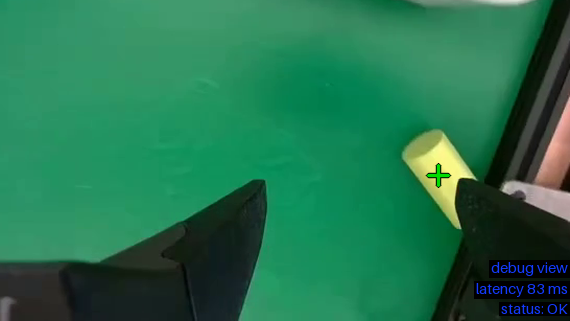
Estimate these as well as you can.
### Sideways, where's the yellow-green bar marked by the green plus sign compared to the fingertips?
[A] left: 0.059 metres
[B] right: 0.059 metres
[B]

